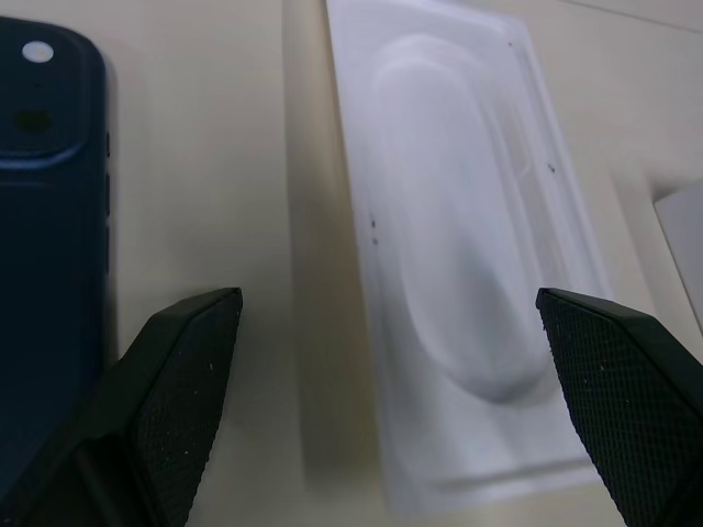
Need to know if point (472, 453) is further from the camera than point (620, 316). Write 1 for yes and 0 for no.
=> 1
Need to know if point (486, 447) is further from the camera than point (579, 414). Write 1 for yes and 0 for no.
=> 1
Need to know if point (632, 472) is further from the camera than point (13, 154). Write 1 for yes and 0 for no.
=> 0
